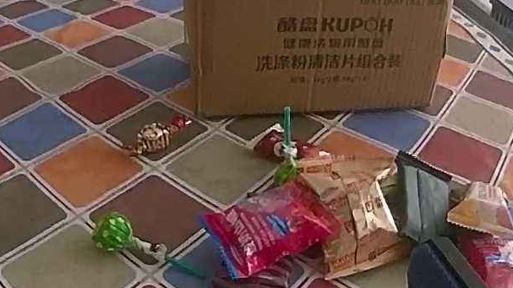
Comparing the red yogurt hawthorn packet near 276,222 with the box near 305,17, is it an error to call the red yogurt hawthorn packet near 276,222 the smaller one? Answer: No.
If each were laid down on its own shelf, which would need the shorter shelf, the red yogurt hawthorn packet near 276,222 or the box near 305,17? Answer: The red yogurt hawthorn packet.
